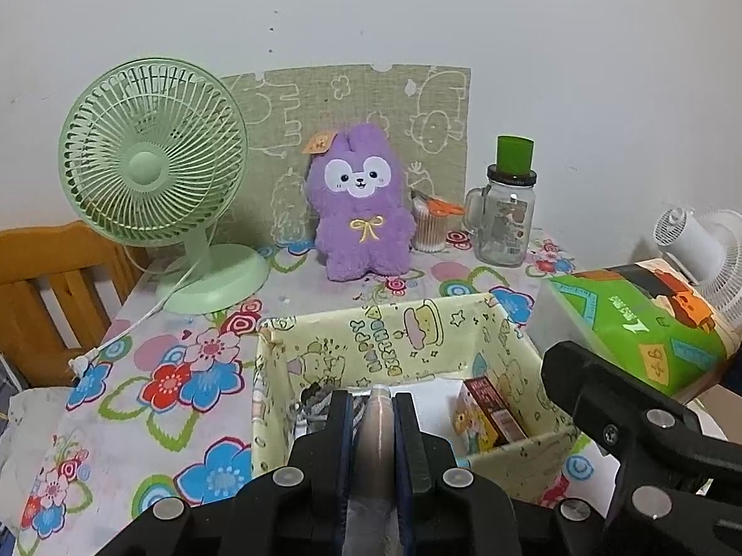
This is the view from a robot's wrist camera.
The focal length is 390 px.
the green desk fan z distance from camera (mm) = 316
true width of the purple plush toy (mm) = 118
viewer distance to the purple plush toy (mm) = 501
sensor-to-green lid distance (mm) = 467
